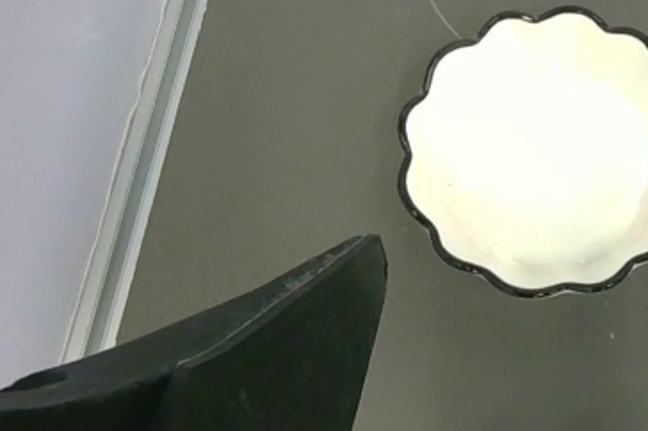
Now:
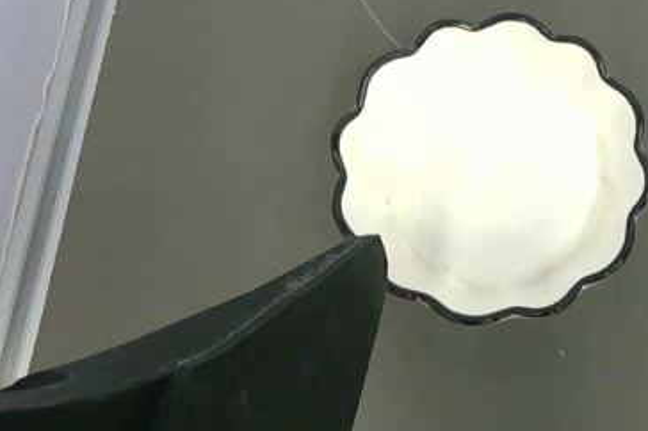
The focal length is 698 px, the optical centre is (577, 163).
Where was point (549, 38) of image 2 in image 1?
[605, 29]
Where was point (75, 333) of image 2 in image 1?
[160, 300]
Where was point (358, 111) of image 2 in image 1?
[424, 95]
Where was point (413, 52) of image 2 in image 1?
[477, 41]
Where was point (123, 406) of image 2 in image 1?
on the gripper
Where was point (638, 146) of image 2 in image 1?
out of view
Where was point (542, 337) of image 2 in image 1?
[593, 319]
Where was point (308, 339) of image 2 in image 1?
on the gripper
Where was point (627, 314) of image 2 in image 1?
out of view
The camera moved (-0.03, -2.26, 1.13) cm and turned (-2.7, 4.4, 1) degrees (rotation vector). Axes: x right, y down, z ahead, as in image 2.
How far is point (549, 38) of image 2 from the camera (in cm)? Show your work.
In image 1: (605, 29)
Lens distortion: small
Corrected for the turn = (605, 29) rotated by (2.7, -4.4, -1) degrees = (549, -5)
Shift in y = -5 − 38 = -43 px
Pixels from centre = -5 − 163 = -168 px
Depth = (focal length × move down − pixels from centre × move ahead) ÷ shift = (698 × (-2.26) − (-168) × 1.13) ÷ (-43) = (-1577.48 − (-189.84)) ÷ (-43) = -1387.64 ÷ (-43) = 32.3 cm
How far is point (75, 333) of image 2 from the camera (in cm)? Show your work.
In image 1: (160, 300)
Lens distortion: too large to triangulate
Depth by eye ≈ 31.8 cm
